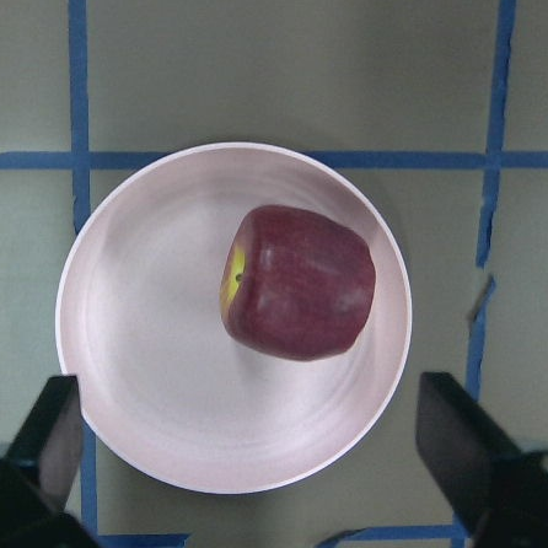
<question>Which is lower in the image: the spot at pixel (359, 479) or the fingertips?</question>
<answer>The spot at pixel (359, 479).</answer>
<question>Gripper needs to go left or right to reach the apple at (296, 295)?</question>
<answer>right</answer>
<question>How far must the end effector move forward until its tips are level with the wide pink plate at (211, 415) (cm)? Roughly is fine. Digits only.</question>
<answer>17</answer>
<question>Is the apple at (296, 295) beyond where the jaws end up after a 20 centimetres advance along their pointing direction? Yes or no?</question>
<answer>No.</answer>
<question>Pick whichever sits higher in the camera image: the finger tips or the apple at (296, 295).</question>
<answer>The apple at (296, 295).</answer>
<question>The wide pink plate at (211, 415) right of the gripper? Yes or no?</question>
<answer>No.</answer>
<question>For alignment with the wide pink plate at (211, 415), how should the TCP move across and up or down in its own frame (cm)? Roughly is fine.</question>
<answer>left by 1, down by 10</answer>
